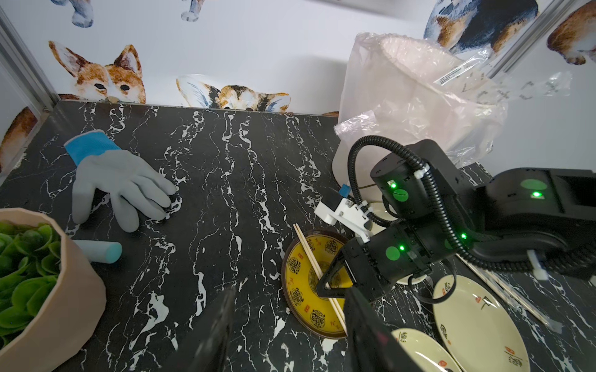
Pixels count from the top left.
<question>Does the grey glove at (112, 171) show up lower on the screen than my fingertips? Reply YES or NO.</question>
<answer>NO.</answer>
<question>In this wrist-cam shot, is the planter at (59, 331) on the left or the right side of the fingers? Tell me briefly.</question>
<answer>Left, I think.</answer>
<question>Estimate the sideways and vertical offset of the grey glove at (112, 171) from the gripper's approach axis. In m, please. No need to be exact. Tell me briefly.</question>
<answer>The gripper should go 0.29 meters left and 0.05 meters down.</answer>
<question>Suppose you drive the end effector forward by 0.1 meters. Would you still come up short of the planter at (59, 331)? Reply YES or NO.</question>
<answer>NO.</answer>
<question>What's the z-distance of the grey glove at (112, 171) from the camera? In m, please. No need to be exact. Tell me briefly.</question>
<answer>That's 0.34 meters.</answer>
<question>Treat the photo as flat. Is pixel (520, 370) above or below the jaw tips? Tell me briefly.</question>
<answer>Pixel (520, 370) appears below the jaw tips in the photo.</answer>
